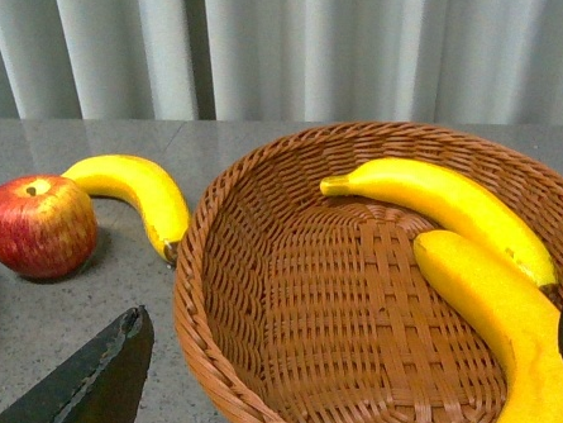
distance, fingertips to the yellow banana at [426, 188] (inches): 12
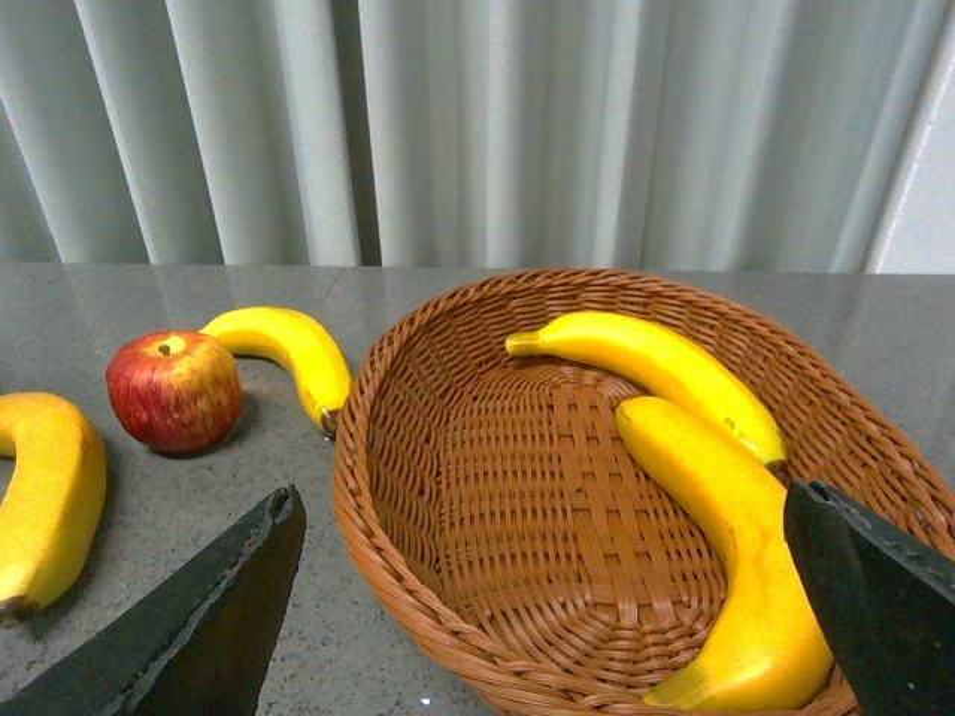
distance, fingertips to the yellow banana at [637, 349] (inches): 12
